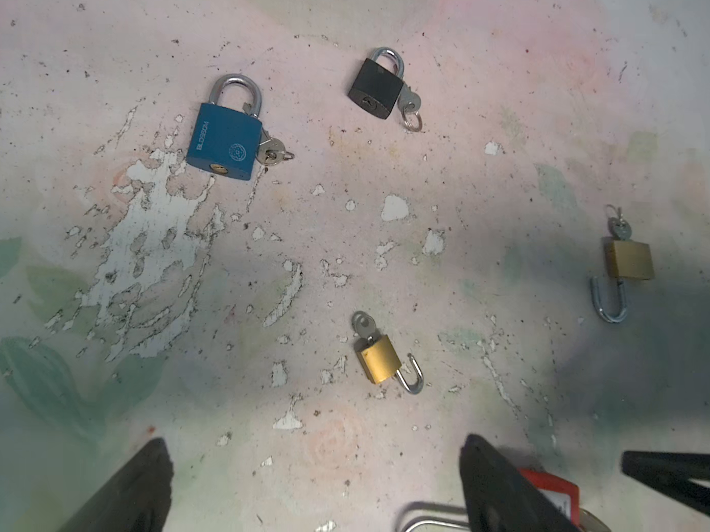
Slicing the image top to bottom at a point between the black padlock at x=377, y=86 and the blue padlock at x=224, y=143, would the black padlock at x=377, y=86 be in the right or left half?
Right
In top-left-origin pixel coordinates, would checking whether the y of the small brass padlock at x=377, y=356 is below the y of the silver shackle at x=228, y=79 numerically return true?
No
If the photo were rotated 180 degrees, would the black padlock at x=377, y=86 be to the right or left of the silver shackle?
Left
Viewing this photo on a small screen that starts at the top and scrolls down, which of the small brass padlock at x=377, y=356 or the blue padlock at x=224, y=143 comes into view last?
The small brass padlock
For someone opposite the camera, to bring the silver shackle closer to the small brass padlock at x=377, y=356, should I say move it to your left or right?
Left
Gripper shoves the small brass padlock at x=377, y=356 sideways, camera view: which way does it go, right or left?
Right
